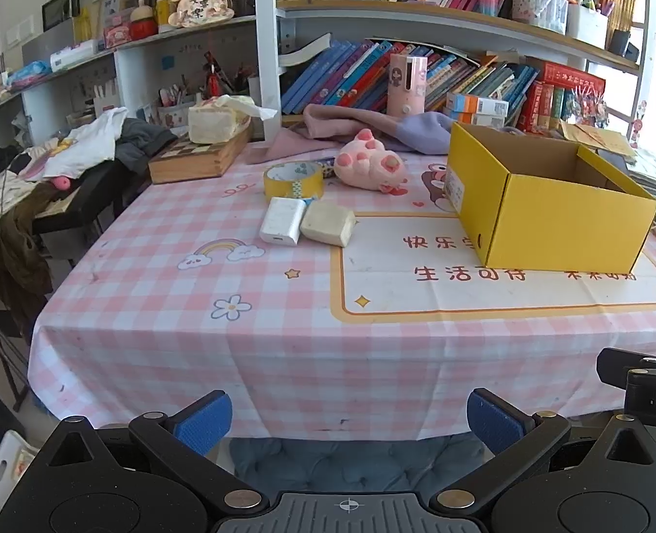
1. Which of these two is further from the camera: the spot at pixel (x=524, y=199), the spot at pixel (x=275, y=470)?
The spot at pixel (x=275, y=470).
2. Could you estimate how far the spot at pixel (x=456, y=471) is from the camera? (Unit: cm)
About 79.9 centimeters.
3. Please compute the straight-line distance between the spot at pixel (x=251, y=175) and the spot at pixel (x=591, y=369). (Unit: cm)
About 59.7 centimeters.
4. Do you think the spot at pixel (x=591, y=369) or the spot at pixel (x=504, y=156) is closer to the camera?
The spot at pixel (x=591, y=369).
